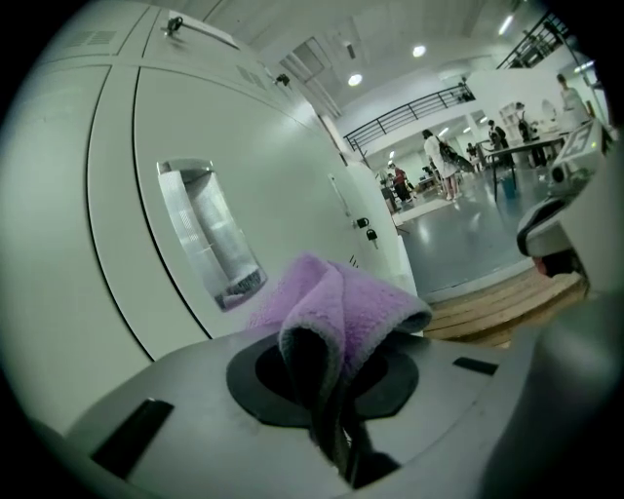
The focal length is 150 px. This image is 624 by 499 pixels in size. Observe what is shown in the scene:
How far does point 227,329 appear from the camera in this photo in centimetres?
7.0

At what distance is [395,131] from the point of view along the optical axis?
4250mm

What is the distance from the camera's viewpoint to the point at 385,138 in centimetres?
451.4

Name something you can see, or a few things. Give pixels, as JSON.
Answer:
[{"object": "cloth", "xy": [340, 303]}]

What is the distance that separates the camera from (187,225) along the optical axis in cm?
6.8

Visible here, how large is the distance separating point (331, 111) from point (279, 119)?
680.7 cm

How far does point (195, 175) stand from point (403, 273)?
0.699 metres

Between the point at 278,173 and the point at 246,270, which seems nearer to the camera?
the point at 246,270

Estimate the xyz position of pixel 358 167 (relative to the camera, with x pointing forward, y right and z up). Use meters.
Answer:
(0.532, 0.172, 0.324)

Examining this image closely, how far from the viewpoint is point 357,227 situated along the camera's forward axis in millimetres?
348

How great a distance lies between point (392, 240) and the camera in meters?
0.738

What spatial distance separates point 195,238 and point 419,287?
144.7 centimetres

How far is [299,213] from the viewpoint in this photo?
166mm

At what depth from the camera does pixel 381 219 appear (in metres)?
0.680

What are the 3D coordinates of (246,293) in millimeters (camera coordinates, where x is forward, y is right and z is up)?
(88, -45, -30)

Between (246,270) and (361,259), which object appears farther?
(361,259)

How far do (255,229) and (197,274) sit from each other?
55 millimetres

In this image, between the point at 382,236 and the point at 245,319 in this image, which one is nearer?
the point at 245,319
